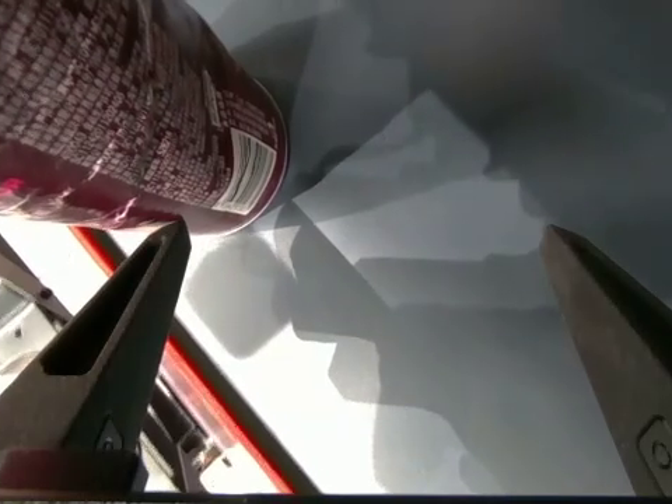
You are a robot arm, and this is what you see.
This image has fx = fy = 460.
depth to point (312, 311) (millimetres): 183
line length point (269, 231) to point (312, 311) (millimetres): 37
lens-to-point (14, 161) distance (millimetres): 73
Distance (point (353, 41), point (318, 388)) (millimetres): 141
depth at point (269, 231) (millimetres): 187
